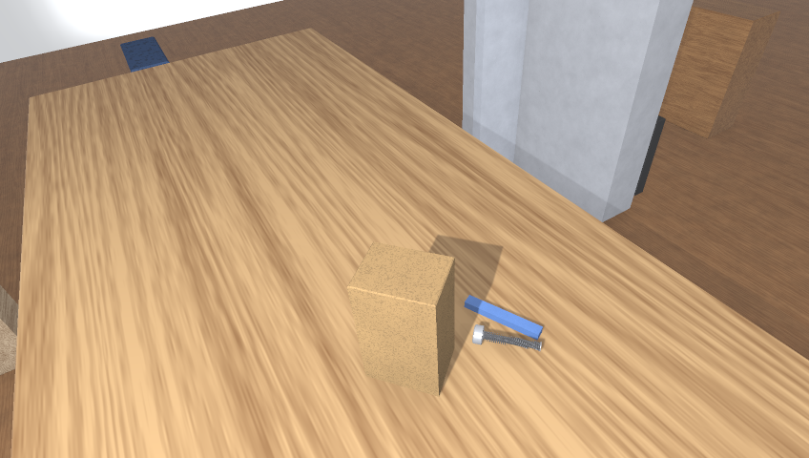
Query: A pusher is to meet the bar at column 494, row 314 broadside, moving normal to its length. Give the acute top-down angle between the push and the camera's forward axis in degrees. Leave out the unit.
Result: 34
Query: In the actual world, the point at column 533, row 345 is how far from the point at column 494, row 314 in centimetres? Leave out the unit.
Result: 4.2
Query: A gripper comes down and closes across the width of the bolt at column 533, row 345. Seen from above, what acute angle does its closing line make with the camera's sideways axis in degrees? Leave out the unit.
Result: 70
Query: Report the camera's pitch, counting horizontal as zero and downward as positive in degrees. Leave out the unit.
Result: 41
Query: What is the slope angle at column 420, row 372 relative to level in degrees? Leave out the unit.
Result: 90
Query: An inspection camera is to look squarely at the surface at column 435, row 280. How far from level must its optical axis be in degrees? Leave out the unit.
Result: 90
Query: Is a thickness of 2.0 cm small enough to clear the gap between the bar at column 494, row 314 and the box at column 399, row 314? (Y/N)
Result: Y
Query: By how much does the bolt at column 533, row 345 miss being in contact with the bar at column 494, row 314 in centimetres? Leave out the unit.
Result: 0.7
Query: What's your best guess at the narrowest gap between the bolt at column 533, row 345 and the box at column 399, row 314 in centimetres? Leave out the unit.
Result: 1.4
